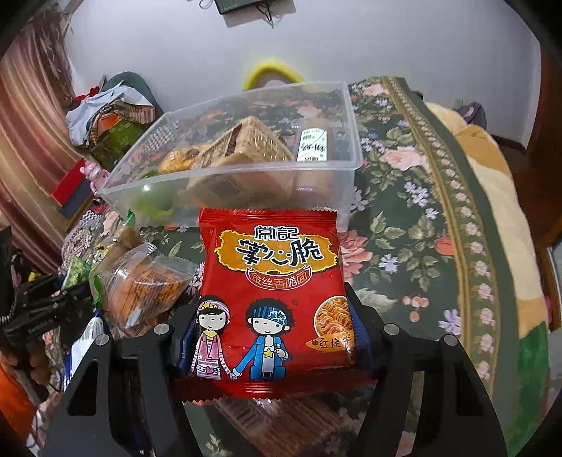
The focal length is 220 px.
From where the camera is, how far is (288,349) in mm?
74

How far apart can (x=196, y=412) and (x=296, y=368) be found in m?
0.095

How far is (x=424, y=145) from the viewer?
200 millimetres

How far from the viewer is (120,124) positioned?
1070mm

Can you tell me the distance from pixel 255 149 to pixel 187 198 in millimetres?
72

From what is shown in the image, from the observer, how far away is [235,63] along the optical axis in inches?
40.45

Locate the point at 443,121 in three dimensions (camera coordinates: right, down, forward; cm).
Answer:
(25.9, -17.1, 22.4)

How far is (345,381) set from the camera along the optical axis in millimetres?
72

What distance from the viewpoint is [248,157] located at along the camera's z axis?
0.409ft

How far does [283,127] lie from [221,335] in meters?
0.252

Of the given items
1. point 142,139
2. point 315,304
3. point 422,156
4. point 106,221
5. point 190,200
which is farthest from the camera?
point 106,221

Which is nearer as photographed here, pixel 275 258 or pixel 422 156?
pixel 275 258

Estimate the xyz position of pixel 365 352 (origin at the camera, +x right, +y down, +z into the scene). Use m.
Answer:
(0.034, 0.044, 0.067)

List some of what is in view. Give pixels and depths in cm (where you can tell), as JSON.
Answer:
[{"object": "wrapped cake", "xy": [242, 148], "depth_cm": 12.4}, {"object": "red noodle pack", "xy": [270, 292], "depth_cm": 9.2}, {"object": "clear box", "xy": [225, 172]}, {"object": "small bottle", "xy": [313, 144], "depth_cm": 18.1}, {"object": "orange cookie pack", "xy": [144, 292], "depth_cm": 11.9}]

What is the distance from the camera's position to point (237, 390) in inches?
2.65

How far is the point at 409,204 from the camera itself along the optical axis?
0.159m

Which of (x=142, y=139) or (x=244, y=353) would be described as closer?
(x=244, y=353)

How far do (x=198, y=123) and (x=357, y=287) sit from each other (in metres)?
0.284
